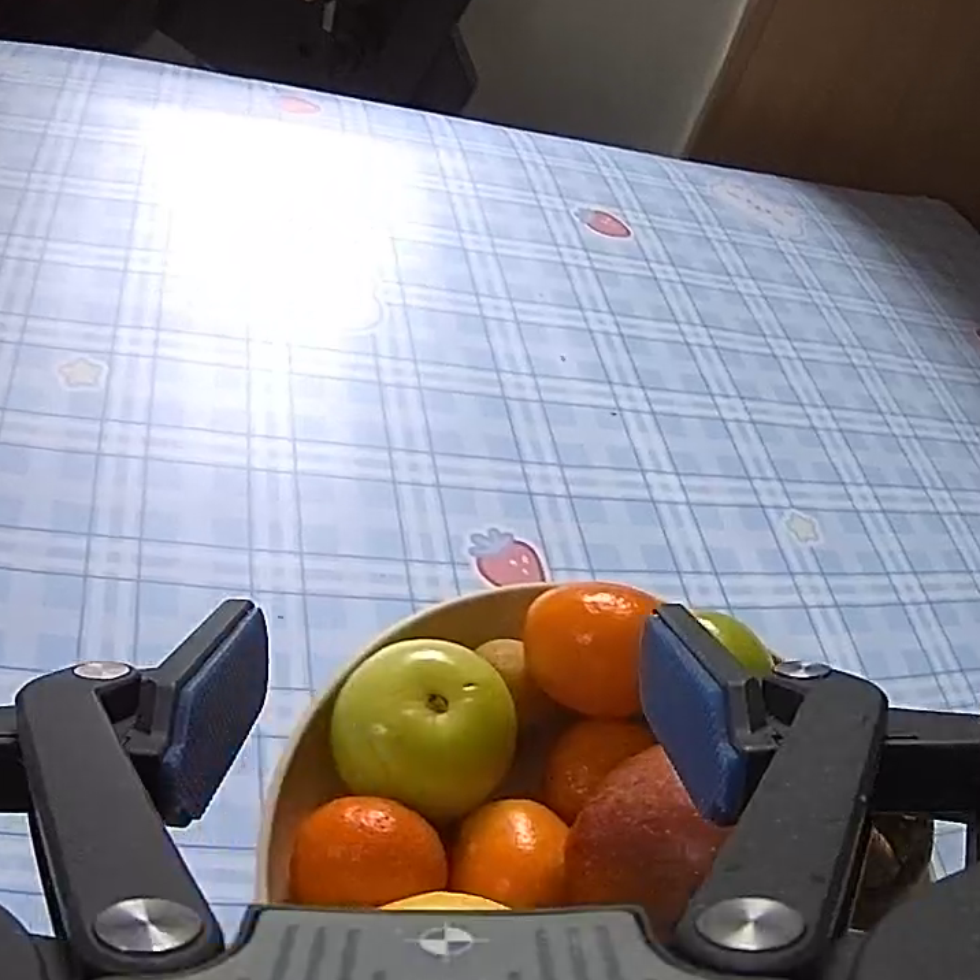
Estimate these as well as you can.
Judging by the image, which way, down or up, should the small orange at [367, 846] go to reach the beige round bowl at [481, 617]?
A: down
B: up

B

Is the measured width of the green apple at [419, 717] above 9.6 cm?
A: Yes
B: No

B

